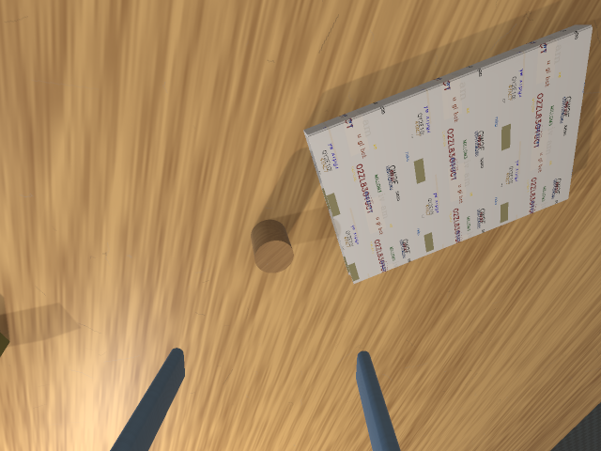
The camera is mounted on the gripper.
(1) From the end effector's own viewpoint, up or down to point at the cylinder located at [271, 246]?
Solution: up
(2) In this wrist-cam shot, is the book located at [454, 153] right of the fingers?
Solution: Yes.
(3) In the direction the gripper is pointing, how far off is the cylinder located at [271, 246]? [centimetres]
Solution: 10.9
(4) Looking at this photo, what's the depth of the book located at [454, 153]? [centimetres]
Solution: 25.0
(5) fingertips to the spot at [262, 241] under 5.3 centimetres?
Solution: No.
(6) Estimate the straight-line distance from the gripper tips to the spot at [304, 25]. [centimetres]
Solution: 18.2
